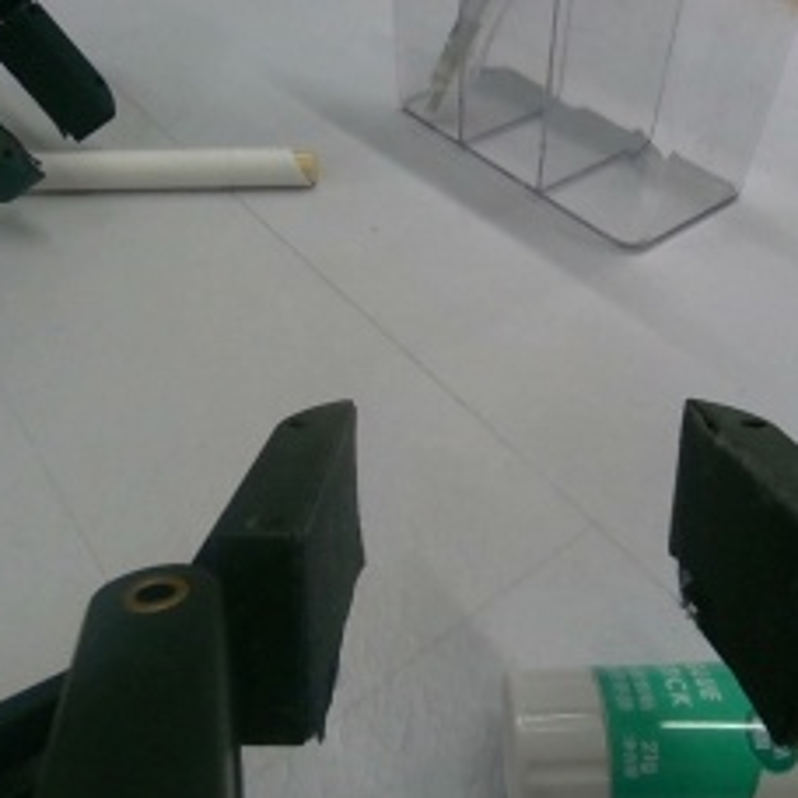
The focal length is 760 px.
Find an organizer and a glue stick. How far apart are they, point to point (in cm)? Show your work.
Organizer: pixel (603, 92), depth ≈ 21.5 cm
Glue stick: pixel (680, 743), depth ≈ 11.7 cm
Gap in the image plane ≈ 14.3 cm
Depth gap = 21.5 − 11.7 = 9.8 cm
Distance = √(gap in the image plane² + depth gap²) = √(14.3² + 9.8²) = 17.3 cm
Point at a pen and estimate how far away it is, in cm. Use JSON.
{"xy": [106, 169], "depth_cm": 25.5}
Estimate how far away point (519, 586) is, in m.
0.163
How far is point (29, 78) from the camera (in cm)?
25.1
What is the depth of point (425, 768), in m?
0.138
